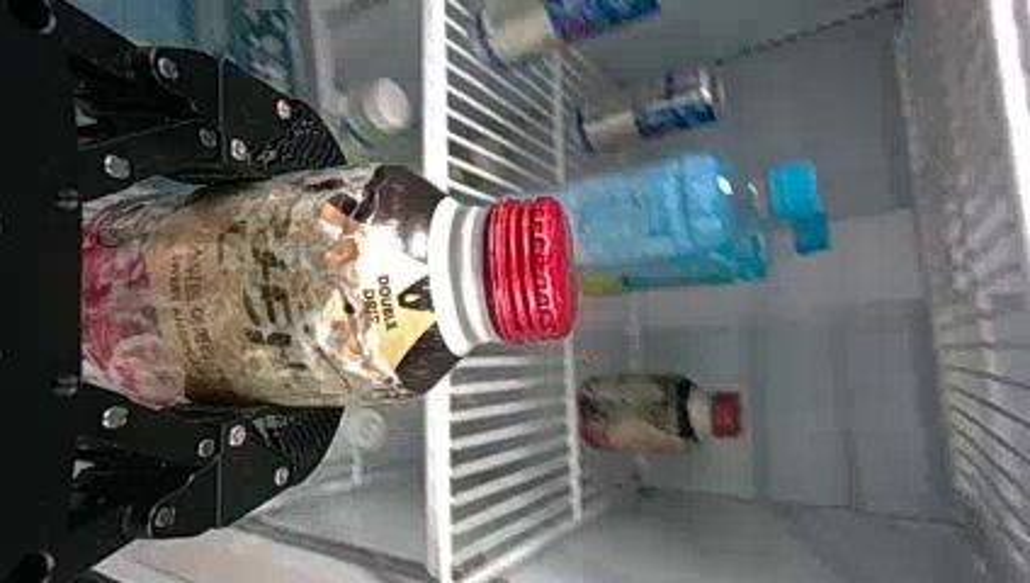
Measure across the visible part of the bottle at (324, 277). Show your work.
True span: about 5.8 cm
Edge pixels: (314, 173), (338, 405)
Span in the image = sqrt((338 - 314)^2 + (405 - 173)^2) = 233 px
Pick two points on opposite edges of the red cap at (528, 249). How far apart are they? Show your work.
True span: about 3.2 cm
Edge pixels: (525, 201), (535, 339)
Span in the image = sqrt((535 - 525)^2 + (339 - 201)^2) = 138 px
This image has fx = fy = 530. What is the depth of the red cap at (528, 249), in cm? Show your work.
Distance = focal length * true span / span in the image = 530 * 3.2 / 138 = 12.3 cm
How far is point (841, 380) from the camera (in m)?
0.509
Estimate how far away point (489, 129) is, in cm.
42.4
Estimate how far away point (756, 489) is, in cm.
54.1
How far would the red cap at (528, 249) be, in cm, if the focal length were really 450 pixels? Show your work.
Distance = focal length * true span / span in the image = 450 * 3.2 / 138 = 10.4 cm
